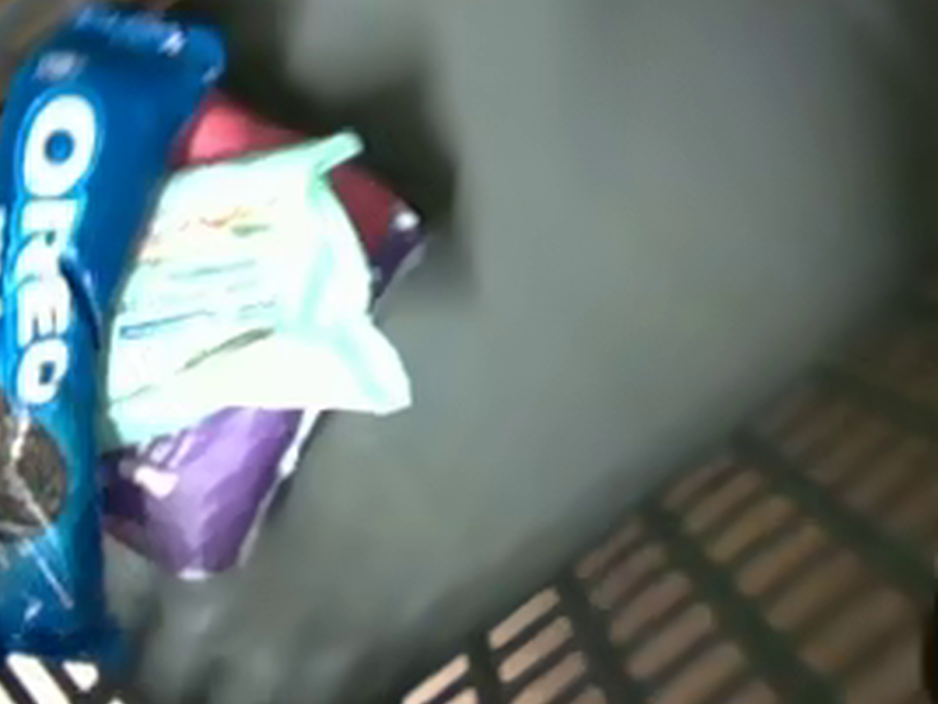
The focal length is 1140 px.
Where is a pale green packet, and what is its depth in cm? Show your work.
Location: (246, 327)
Opposite edges: (119, 306), (369, 272)
Size in pixels = √((369 - 119)² + (306 - 272)²) = 252 px
Actual size ≈ 7.2 cm
Depth = focal length × actual size / size in pixels = 1140 × 7.2 / 252 = 32.6 cm
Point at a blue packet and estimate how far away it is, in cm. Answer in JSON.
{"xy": [106, 92], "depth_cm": 31.5}
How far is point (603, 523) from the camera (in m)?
0.39
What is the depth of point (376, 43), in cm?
40.7
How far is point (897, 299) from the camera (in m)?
0.39
